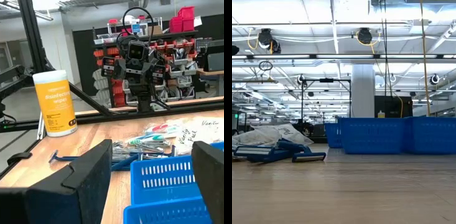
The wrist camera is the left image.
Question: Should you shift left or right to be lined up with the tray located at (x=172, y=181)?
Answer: right

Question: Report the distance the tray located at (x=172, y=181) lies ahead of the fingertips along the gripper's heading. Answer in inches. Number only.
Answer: 7.9

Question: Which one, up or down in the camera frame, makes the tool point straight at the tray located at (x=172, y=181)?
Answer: down

